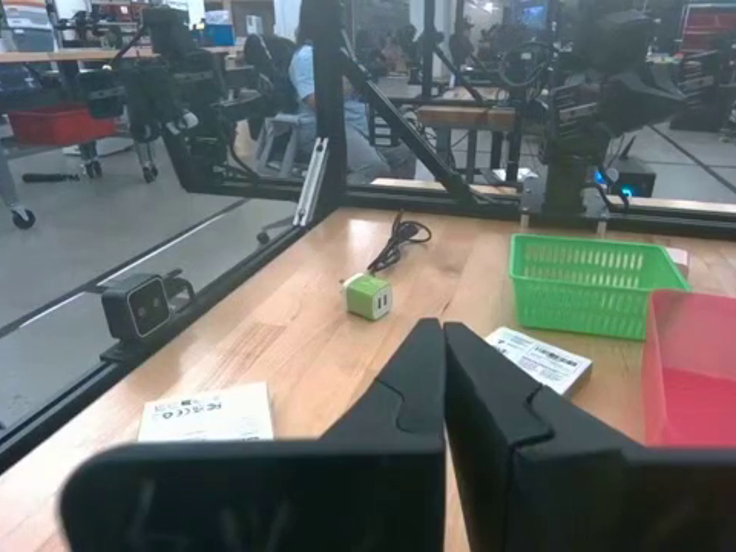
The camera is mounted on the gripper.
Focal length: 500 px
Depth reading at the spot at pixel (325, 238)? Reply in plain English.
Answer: The range from the camera to the spot at pixel (325, 238) is 68.6 cm.
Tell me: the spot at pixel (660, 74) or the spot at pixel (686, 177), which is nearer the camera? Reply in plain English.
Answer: Of the spot at pixel (686, 177) and the spot at pixel (660, 74), the one nearer the lens is the spot at pixel (660, 74).
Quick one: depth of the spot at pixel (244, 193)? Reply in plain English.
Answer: From the lens, the spot at pixel (244, 193) is about 86.8 cm away.
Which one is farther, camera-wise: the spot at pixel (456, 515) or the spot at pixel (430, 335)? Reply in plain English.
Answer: Between the spot at pixel (430, 335) and the spot at pixel (456, 515), the one that lies farther from the camera is the spot at pixel (456, 515).
